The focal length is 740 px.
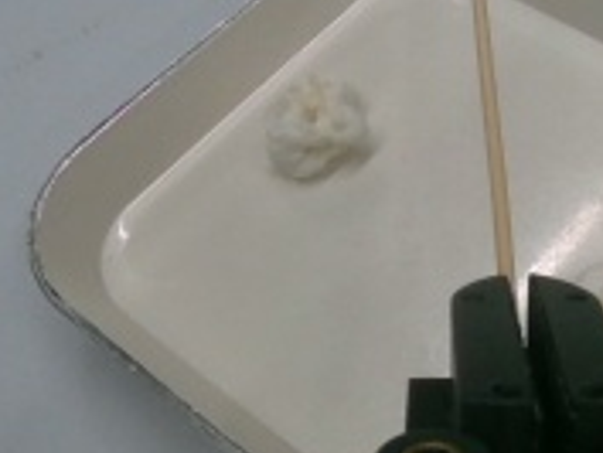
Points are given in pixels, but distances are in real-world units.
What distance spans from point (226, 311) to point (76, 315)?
0.103ft

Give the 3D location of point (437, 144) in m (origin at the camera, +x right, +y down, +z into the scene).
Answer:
(0.035, -0.021, 0.187)

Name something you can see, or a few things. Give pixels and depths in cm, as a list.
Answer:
- thin wooden skewer (495,110): 18.8 cm

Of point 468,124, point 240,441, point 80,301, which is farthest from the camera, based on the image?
point 468,124

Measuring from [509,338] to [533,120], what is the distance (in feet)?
0.377

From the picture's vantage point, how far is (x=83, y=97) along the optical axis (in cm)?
21.7

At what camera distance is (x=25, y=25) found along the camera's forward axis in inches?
9.29

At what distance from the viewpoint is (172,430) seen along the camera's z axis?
161mm

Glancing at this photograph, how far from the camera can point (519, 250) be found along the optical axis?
0.166 metres

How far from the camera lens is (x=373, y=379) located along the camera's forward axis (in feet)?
0.514

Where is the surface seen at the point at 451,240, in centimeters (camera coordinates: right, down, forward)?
(3.5, 0.3, 17.1)

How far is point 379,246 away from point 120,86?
89mm

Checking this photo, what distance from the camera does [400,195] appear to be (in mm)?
180

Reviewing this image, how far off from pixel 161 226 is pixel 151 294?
18mm

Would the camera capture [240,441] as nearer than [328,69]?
Yes

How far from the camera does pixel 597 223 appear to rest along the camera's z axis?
0.545ft

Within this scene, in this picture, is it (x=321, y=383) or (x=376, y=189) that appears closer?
(x=321, y=383)

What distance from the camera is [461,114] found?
7.51 inches
